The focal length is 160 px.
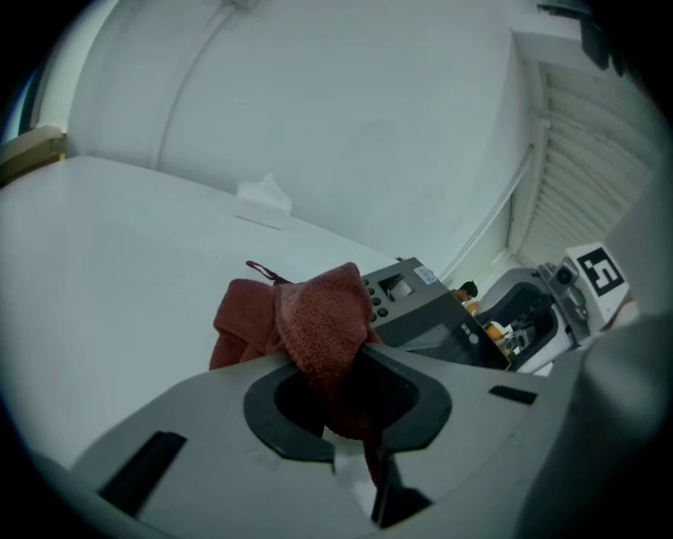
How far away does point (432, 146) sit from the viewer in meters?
0.493

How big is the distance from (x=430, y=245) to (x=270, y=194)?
1.041 meters

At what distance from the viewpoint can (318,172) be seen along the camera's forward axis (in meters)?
0.427

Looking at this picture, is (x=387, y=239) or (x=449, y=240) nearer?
(x=387, y=239)

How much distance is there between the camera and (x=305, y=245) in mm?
306

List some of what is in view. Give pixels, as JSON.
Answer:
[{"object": "cloth", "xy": [315, 320]}, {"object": "wall", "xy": [346, 105]}]

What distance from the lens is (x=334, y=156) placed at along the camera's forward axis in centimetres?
41.2

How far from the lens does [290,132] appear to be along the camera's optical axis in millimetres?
325

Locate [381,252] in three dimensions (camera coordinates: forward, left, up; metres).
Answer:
(0.808, -0.222, 0.081)

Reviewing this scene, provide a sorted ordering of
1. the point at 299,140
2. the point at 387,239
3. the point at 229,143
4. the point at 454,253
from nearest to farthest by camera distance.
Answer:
the point at 229,143 < the point at 299,140 < the point at 387,239 < the point at 454,253

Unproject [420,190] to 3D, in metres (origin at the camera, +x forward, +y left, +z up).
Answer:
(0.626, -0.366, 0.350)

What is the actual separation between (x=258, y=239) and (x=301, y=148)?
1.006 ft

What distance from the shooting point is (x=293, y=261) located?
243 millimetres

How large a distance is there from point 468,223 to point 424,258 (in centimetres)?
50.5

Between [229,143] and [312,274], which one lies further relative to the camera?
[229,143]

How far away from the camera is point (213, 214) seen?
0.720ft

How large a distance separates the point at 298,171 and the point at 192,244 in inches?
14.04

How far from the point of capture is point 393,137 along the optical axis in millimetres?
426
